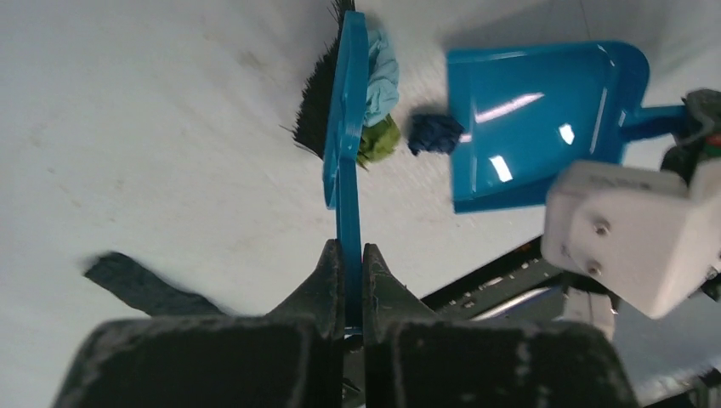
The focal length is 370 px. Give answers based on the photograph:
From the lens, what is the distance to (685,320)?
1.584 feet

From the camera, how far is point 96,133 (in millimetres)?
216

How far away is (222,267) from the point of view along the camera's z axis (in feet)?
0.986

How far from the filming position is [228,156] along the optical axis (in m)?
0.239

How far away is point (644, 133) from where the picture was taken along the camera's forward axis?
23.9cm

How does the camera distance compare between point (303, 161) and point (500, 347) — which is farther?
point (303, 161)

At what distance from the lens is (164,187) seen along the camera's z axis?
0.247 m

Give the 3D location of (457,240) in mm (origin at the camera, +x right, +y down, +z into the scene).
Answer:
(84, 31, 324)

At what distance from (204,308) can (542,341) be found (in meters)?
0.337

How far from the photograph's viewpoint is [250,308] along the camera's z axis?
337mm

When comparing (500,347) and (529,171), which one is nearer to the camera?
(500,347)

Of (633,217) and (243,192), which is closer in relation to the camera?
(633,217)

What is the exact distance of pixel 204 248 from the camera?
28.5cm

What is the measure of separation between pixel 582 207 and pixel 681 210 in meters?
0.027

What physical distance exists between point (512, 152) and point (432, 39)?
0.107m

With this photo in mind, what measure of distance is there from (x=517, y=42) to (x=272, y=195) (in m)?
0.188

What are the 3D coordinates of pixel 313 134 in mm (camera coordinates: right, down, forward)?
(-32, -46, 238)
